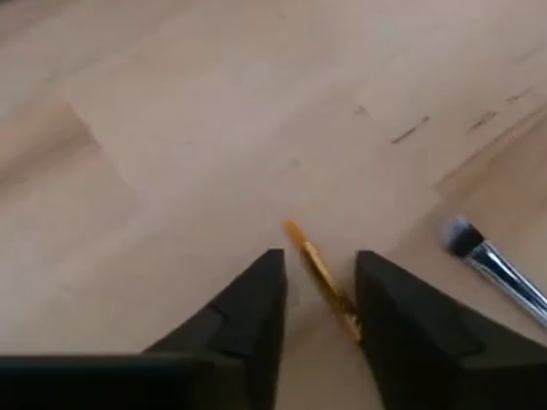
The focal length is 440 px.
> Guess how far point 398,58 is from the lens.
125 millimeters
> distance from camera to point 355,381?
103 millimeters
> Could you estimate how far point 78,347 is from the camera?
103 millimeters
